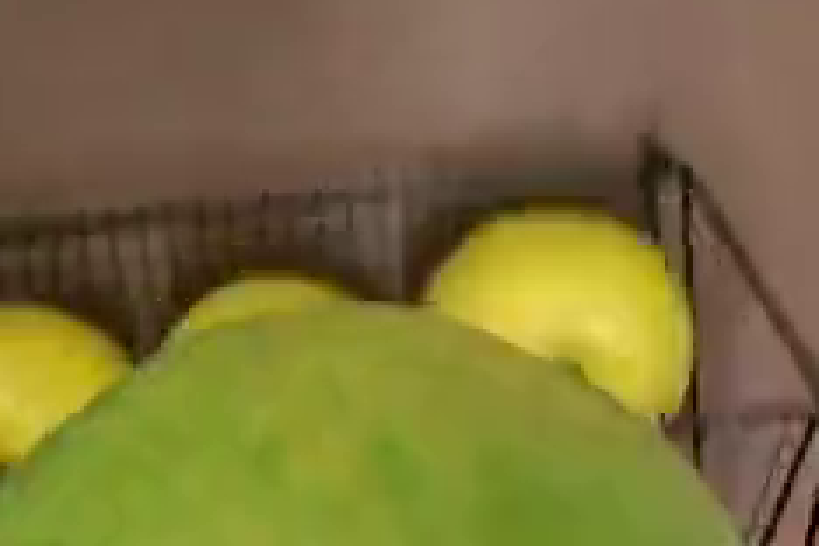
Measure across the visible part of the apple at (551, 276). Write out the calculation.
Physical size ≈ 9.5 cm
Edges: (469, 235), (690, 348)
Size in the image = √((690 − 469)² + (348 − 235)²) = 248 px
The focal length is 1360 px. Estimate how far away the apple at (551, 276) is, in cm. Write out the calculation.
Distance from the camera = focal length × physical size / size in the image = 1360 × 9.5 / 248 = 52.1 cm
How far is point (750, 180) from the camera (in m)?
0.599
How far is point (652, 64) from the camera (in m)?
0.580
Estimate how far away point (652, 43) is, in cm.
57.7
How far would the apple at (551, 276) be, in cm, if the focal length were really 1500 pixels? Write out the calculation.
Distance from the camera = focal length × physical size / size in the image = 1500 × 9.5 / 248 = 57.5 cm
